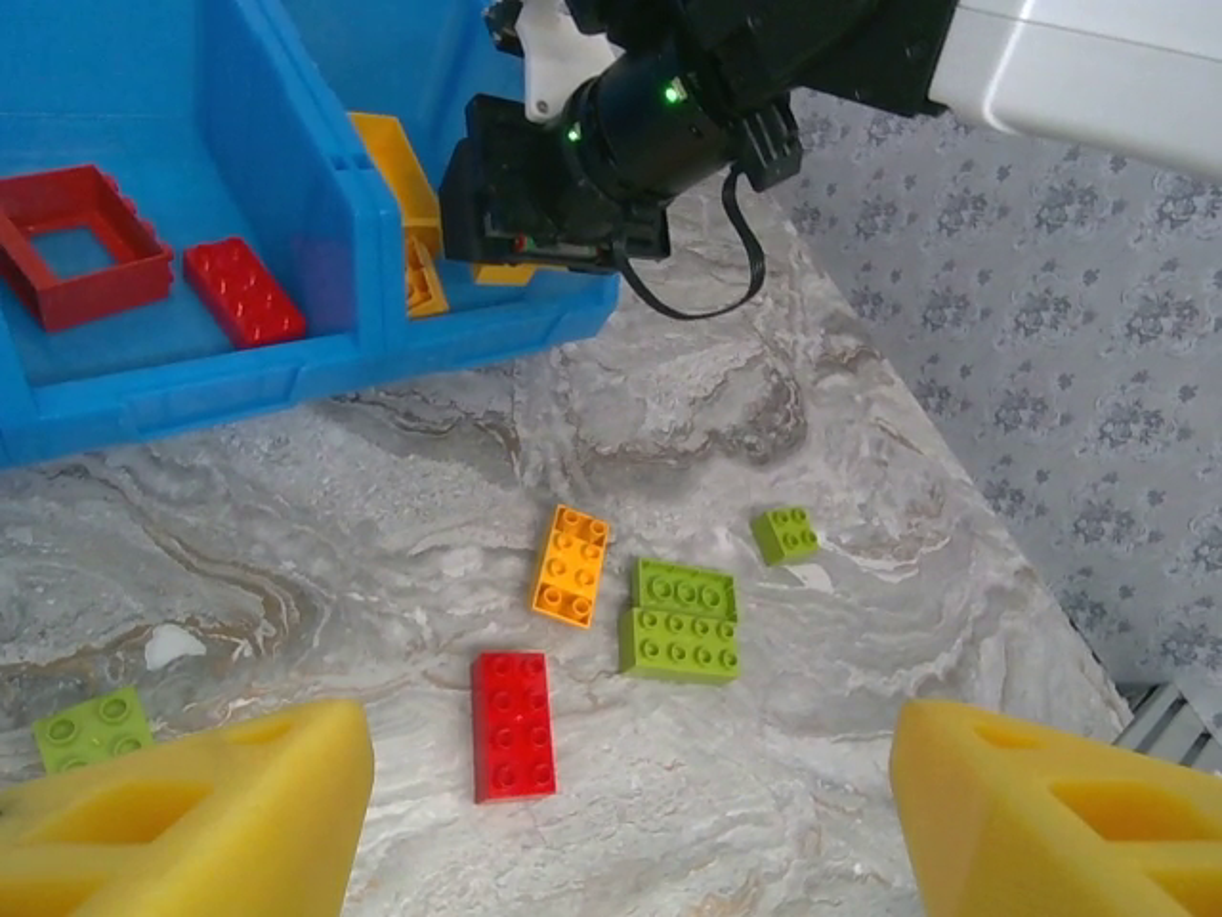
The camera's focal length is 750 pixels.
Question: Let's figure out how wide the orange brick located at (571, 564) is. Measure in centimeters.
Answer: 3.2 cm

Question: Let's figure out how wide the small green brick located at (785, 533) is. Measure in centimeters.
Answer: 3.8 cm

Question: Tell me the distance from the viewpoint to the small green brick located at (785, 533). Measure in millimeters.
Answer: 473 mm

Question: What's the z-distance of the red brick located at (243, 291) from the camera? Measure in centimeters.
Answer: 38.2 cm

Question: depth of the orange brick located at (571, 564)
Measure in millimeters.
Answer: 393 mm

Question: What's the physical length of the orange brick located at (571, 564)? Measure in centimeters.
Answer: 6.0 cm

